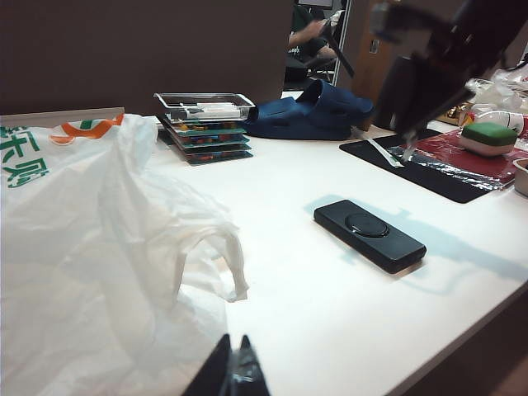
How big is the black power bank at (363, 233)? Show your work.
Real size ≈ 14.3 cm
Edges: (320, 207), (414, 263)
Apparent size = √((414 − 320)² + (263 − 207)²) = 109 px
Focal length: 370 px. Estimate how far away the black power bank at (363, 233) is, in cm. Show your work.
Distance = focal length × real size ÷ apparent size = 370 × 14.3 ÷ 109 = 48.5 cm
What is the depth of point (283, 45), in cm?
91.6
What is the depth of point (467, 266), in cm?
46.8
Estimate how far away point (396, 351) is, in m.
0.339
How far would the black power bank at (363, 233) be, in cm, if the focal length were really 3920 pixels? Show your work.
Distance = focal length × real size ÷ apparent size = 3920 × 14.3 ÷ 109 = 514.3 cm
